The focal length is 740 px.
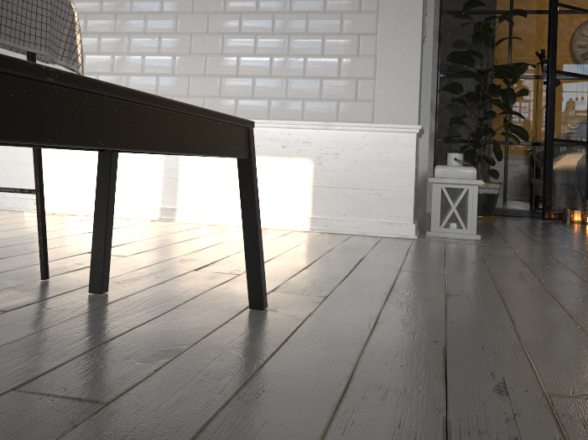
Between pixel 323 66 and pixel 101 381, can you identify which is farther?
pixel 323 66

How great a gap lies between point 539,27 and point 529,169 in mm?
1241

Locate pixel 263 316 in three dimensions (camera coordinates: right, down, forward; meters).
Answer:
(-0.07, 0.22, 1.77)

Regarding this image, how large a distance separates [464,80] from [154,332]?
218 inches

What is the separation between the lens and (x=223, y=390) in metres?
1.19

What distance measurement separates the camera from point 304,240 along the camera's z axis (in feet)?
11.8

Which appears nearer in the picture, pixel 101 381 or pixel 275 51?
pixel 101 381

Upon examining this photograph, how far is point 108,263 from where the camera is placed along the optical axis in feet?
6.29

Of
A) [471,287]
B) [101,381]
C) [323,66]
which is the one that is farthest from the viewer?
[323,66]

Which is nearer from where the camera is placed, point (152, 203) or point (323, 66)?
point (323, 66)

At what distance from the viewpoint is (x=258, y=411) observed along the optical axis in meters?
1.10

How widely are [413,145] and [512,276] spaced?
4.51 ft

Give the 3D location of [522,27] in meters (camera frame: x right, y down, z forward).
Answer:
(1.99, -1.68, 6.44)

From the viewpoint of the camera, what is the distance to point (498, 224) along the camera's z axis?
5.48 meters

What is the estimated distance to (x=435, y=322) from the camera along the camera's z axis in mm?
1813

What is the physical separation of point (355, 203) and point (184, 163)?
1.00 meters

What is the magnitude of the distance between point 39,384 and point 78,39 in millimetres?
1117

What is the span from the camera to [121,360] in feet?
4.33

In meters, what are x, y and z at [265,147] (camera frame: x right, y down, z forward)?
(-0.16, -0.40, 4.10)

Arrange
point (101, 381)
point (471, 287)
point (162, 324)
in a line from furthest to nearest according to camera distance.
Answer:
1. point (471, 287)
2. point (162, 324)
3. point (101, 381)

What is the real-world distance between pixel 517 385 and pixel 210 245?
1.97m

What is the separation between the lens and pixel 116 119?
3.36 ft

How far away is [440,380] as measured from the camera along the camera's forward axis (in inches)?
52.4
